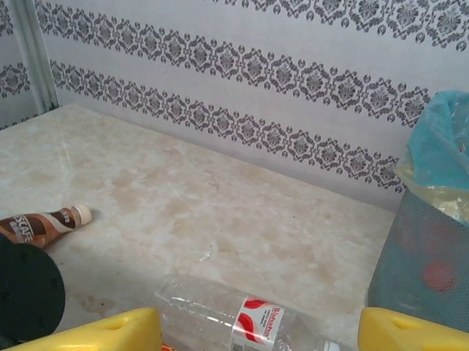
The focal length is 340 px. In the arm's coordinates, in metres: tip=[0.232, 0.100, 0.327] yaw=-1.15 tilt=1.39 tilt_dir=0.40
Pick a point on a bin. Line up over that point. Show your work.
Bin: at (466, 244)
Going straight down, the gripper lands: below the image
Gap right in the image ≈ 0.182 m
Gap up in the image ≈ 0.144 m
Image right, in the arm's axes = (cos(yaw), sin(yaw)) = (cos(-1.15), sin(-1.15)) = (0.408, -0.913)
Image up, in the arm's axes = (-sin(yaw), cos(yaw)) = (0.913, 0.408)
Move = gap right · image right + gap up · image up = 0.182 · (0.408, -0.913) + 0.144 · (0.913, 0.408) = (0.206, -0.107) m
Goal = tip + move = (0.232, 0.100) + (0.206, -0.107) = (0.438, -0.007) m
Length of the move = √(0.206² + (-0.107)²) = 0.232 m
Lined up already (within 0.02 m)? 0.232 ≥ 0.02, so no
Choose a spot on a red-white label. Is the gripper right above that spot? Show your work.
Red-white label: at (250, 326)
Going straight down, the gripper lands: below the image
Gap right in the image ≈ 0.018 m
Gap up in the image ≈ 0.165 m
Image right, in the arm's axes = (cos(yaw), sin(yaw)) = (cos(-1.15), sin(-1.15)) = (0.408, -0.913)
Image up, in the arm's axes = (-sin(yaw), cos(yaw)) = (0.913, 0.408)
Move = gap right · image right + gap up · image up = 0.018 · (0.408, -0.913) + 0.165 · (0.913, 0.408) = (0.158, 0.051) m
Goal = tip + move = (0.232, 0.100) + (0.158, 0.051) = (0.390, 0.151) m
Length of the move = √(0.158² + 0.051²) = 0.166 m
Lined up (within 0.02 m)? 0.166 ≥ 0.02, so no
